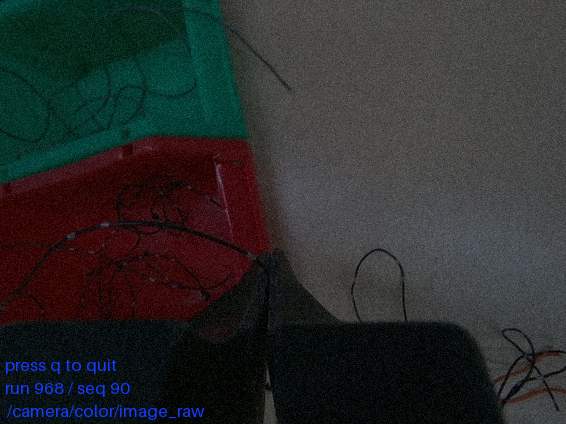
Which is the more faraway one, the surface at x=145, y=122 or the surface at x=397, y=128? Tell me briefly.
The surface at x=397, y=128 lies farther out.
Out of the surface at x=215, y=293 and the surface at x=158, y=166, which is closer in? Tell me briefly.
The surface at x=158, y=166 is closer.
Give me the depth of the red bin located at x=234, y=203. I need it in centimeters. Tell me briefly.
Roughly 22.5 centimetres.
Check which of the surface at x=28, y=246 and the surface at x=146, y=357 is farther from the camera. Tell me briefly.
The surface at x=28, y=246 is deeper.
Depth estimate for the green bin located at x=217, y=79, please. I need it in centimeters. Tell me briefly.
23.2 centimetres or so.
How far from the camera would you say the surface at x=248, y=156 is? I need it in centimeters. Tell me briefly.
Around 23.2 centimetres.
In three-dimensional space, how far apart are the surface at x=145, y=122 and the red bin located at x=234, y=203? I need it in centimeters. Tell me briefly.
roughly 7.0 centimetres
